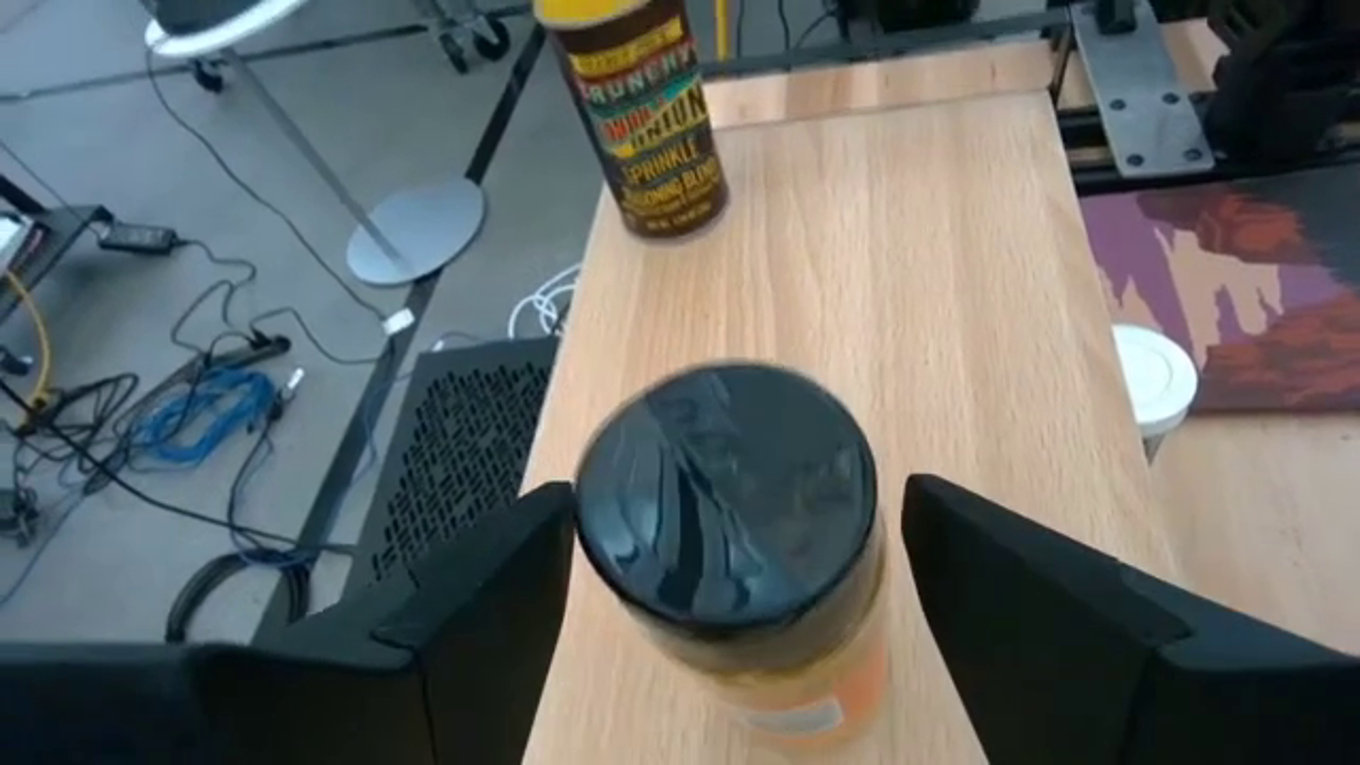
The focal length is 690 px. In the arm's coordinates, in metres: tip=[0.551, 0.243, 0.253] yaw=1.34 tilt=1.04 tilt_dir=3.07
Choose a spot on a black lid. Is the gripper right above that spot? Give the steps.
Black lid: at (725, 479)
Spot straight below the gripper: (749, 509)
Offset right in the image ~ -0.001 m
Offset up in the image ~ -0.002 m
Image right, in the arm's axes = (cos(yaw), sin(yaw)) = (cos(1.34), sin(1.34)) = (0.229, 0.973)
Image up, in the arm's axes = (-sin(yaw), cos(yaw)) = (-0.973, 0.229)
Move = offset right * image right + offset up * image up = -0.001 * (0.229, 0.973) + (-0.002) * (-0.973, 0.229) = (0.002, -0.001) m
New position = tip + move = (0.551, 0.243) + (0.002, -0.001) = (0.553, 0.242) m
Length of the move = sqrt(0.002**2 + (-0.001)**2) = 0.002 m
Lined up (within 0.02 m)? 0.002 < 0.02, so yes
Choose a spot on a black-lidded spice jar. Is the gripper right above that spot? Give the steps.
Black-lidded spice jar: at (625, 45)
Spot straight below the gripper: (749, 509)
Offset right in the image ~ -0.032 m
Offset up in the image ~ 0.175 m
Image right, in the arm's axes = (cos(yaw), sin(yaw)) = (cos(1.34), sin(1.34)) = (0.229, 0.973)
Image up, in the arm's axes = (-sin(yaw), cos(yaw)) = (-0.973, 0.229)
Move = offset right * image right + offset up * image up = -0.032 * (0.229, 0.973) + 0.175 * (-0.973, 0.229) = (-0.178, 0.009) m
New position = tip + move = (0.551, 0.243) + (-0.178, 0.009) = (0.373, 0.252) m
Length of the move = sqrt((-0.178)**2 + 0.009**2) = 0.178 m
Lined up (within 0.02 m)? 0.178 >= 0.02, so no
